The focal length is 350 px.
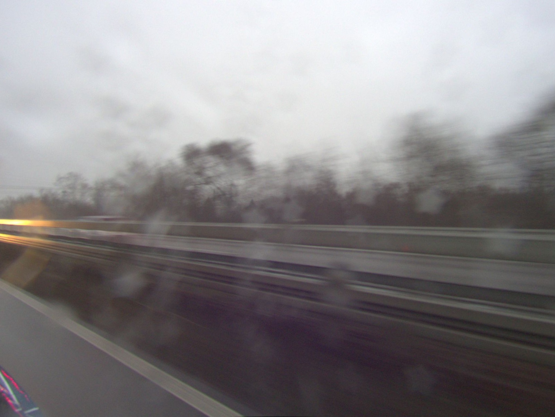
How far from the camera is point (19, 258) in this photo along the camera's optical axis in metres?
11.4

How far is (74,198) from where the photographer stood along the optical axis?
55.8 meters

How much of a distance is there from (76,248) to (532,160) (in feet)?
66.0

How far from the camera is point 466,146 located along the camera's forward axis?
1853 centimetres

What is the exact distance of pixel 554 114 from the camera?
15667 millimetres

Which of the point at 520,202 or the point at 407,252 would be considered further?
the point at 520,202

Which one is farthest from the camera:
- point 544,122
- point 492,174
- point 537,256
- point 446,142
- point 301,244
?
point 446,142

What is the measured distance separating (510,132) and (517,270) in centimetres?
1745

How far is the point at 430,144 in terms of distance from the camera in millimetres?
21001

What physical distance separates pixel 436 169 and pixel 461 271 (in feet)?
59.2

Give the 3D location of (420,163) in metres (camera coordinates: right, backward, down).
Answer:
(8.68, -21.04, -2.66)

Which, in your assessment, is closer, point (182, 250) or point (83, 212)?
point (182, 250)

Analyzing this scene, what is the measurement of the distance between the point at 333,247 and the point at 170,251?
1161 centimetres

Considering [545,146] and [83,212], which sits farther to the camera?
[83,212]

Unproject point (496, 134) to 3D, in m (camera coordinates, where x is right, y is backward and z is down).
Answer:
(10.98, -17.33, -3.60)

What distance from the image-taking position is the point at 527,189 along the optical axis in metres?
16.3

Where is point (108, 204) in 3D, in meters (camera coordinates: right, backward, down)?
(-21.98, -45.13, -0.50)

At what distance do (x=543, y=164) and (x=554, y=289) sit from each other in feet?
55.2

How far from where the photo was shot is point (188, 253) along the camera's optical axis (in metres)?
13.4

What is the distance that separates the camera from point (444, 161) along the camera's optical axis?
66.1ft

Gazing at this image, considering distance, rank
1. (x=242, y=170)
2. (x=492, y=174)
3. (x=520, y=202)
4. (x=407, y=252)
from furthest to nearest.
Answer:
1. (x=242, y=170)
2. (x=492, y=174)
3. (x=520, y=202)
4. (x=407, y=252)

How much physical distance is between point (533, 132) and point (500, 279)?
722 inches

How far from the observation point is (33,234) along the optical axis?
36.3 ft
